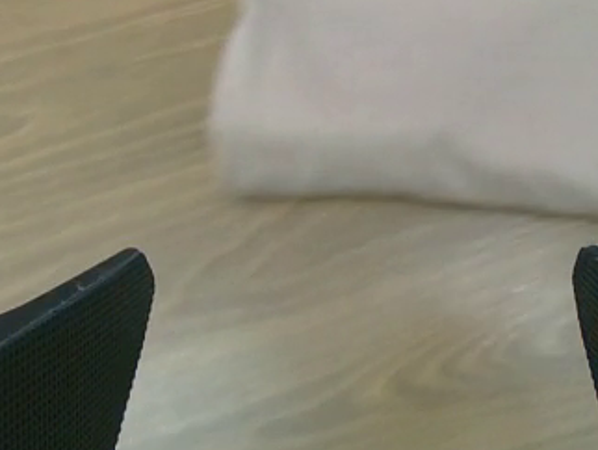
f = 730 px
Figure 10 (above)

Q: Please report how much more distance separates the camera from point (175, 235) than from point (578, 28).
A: 2.0 inches
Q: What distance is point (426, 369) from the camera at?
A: 11.9 inches
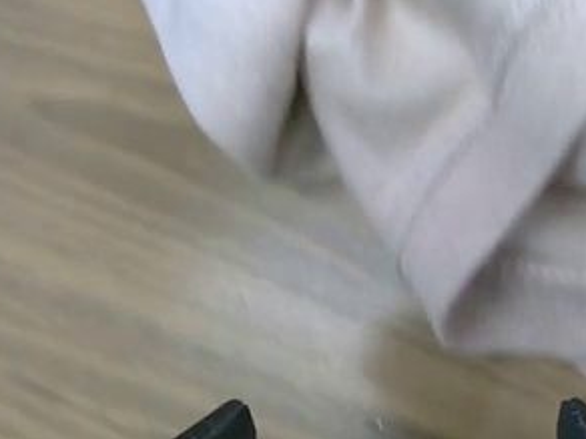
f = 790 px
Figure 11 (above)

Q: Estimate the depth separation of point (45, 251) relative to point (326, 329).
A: 1.3 inches
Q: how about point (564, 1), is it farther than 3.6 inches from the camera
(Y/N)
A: Y
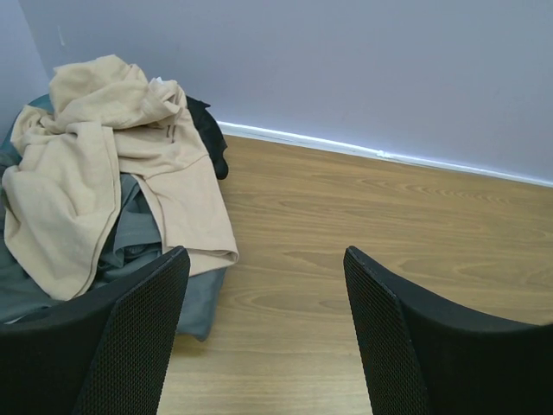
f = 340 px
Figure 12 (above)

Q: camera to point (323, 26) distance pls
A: 19.4 inches
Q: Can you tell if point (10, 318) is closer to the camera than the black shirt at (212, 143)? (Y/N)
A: Y
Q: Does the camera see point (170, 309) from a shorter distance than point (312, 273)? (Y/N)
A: Y
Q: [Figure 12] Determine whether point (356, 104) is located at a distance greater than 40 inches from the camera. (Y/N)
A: N
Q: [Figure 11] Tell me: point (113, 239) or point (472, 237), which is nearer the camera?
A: point (472, 237)
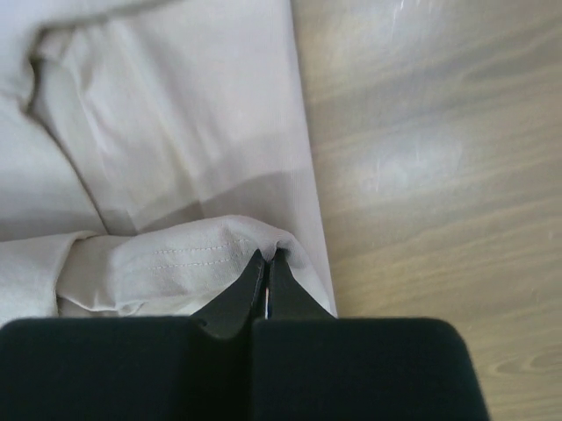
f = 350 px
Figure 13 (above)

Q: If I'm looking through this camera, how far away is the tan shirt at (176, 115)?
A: 7.1 inches
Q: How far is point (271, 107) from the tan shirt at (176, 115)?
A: 2.0 inches
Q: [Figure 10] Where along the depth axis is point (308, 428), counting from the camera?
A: 12.1 inches
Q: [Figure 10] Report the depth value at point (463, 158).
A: 10.8 inches
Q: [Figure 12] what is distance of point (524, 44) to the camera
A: 20.2 inches
